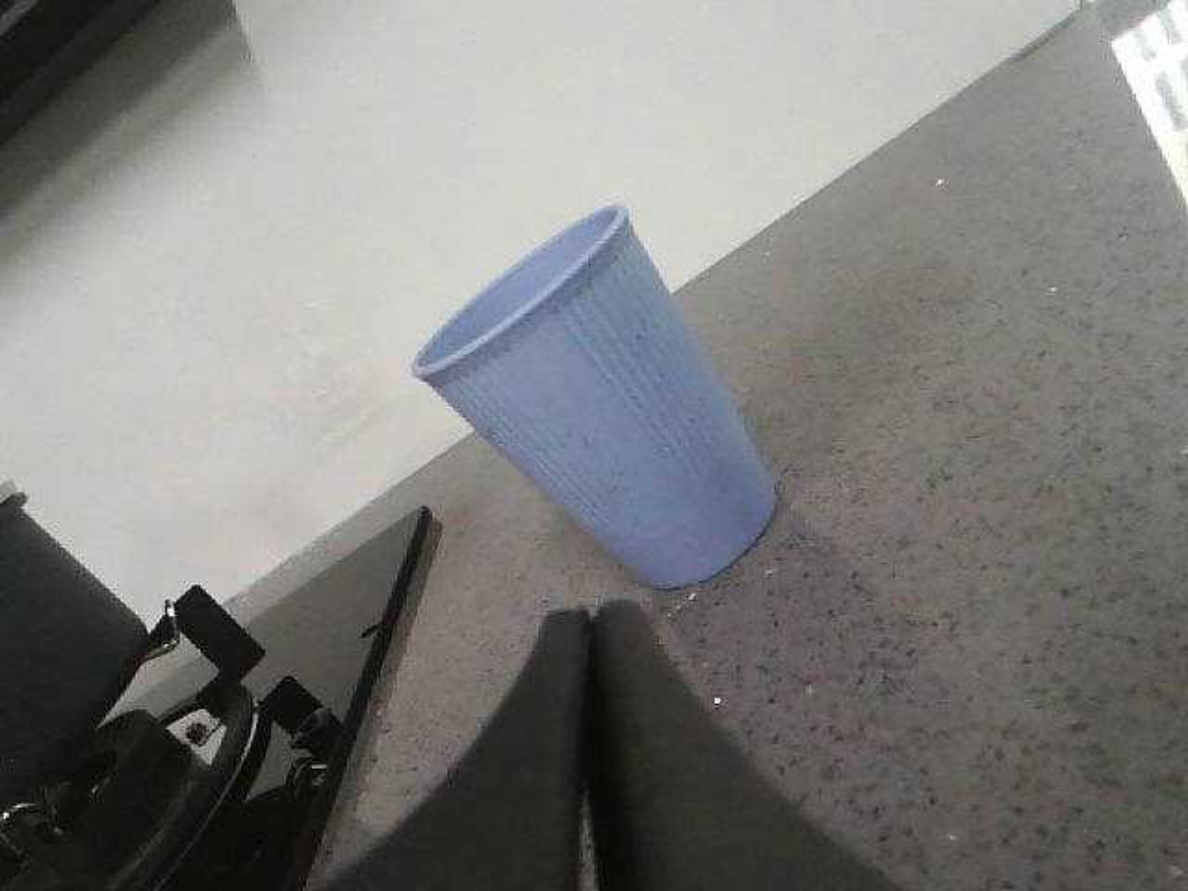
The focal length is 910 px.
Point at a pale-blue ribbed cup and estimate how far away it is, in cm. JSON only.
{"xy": [570, 362], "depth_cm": 25.1}
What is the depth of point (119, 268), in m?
0.567
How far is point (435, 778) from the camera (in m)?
0.298
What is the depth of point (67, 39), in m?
0.467
